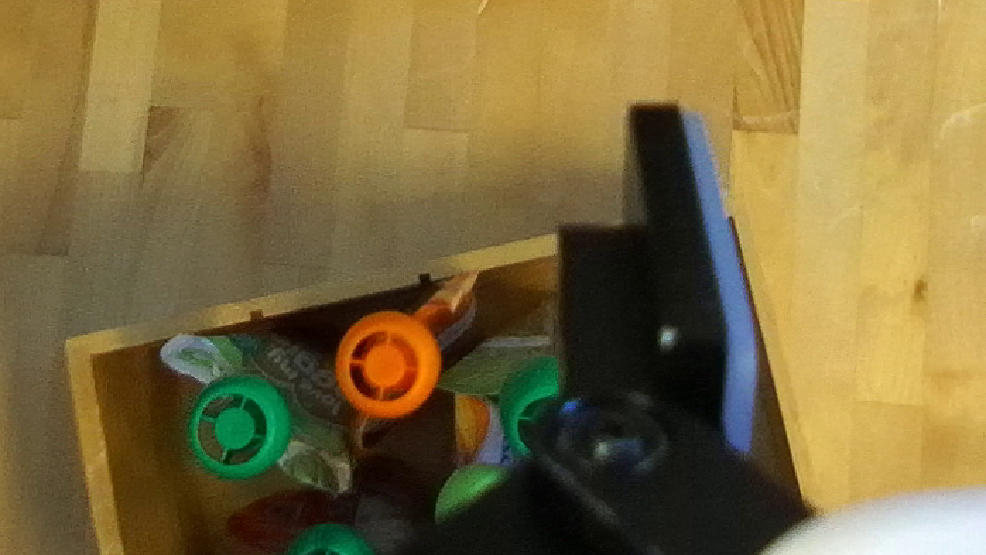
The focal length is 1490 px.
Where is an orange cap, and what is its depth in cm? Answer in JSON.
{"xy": [390, 357], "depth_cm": 45.8}
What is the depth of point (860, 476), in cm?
60.7
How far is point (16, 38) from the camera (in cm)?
65.8
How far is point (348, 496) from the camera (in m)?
0.534
